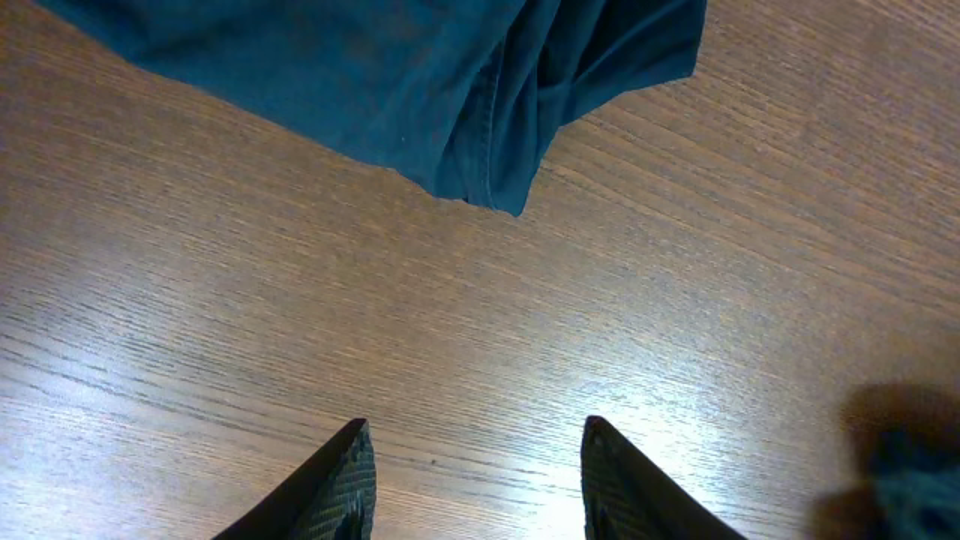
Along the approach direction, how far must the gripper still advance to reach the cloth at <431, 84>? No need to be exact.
The cloth at <431, 84>: 9 cm.
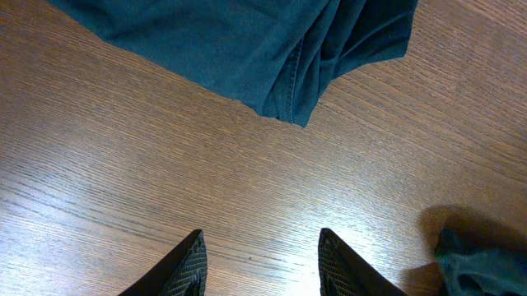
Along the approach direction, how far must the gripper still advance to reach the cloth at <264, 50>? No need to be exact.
The cloth at <264, 50>: 9 cm.
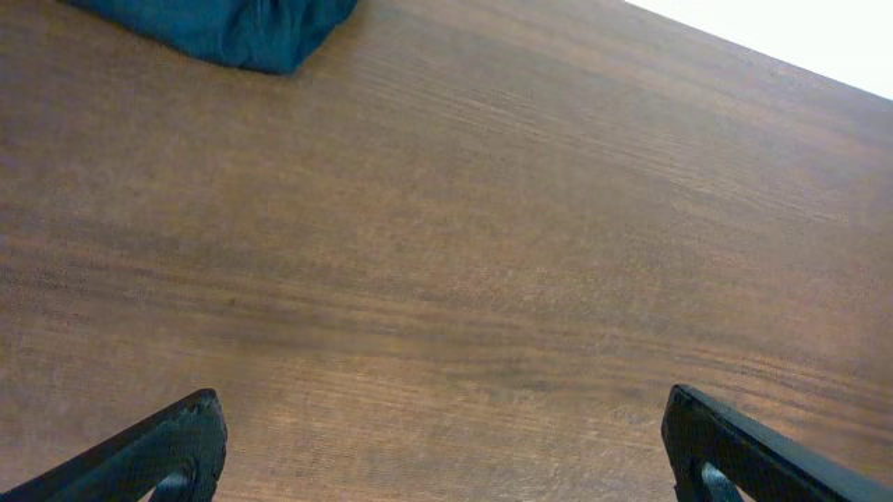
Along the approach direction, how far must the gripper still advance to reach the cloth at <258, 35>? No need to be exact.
The cloth at <258, 35>: 20 cm.
